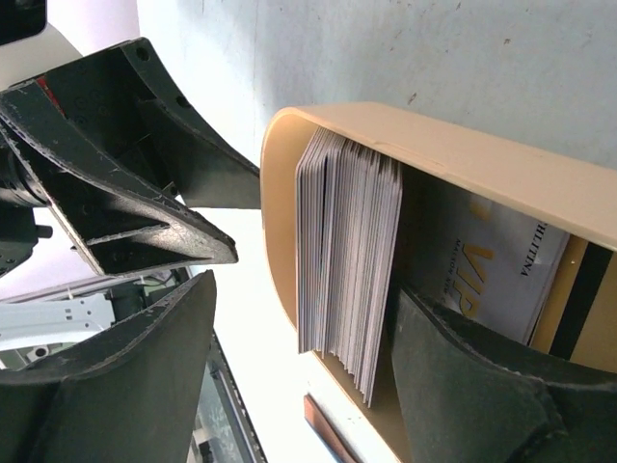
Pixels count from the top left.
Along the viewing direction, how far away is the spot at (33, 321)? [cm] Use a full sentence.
From the lens, the spot at (33, 321) is about 52.2 cm away.

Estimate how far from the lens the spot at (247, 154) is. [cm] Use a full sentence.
Measured from the camera, the spot at (247, 154) is 32.6 cm away.

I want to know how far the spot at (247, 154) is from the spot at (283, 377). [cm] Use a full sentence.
Measured point to point, the spot at (247, 154) and the spot at (283, 377) are 19.7 cm apart.

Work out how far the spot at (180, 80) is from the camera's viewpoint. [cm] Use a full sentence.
By my estimate, the spot at (180, 80) is 46.2 cm from the camera.

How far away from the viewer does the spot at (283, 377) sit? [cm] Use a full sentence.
By my estimate, the spot at (283, 377) is 37.0 cm from the camera.

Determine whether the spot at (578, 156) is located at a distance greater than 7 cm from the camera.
Yes.

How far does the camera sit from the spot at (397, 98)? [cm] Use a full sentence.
Relative to the camera, the spot at (397, 98) sits at a depth of 16.4 cm.

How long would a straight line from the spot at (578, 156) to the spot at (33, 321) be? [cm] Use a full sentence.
From the spot at (578, 156) to the spot at (33, 321) it is 60.7 cm.

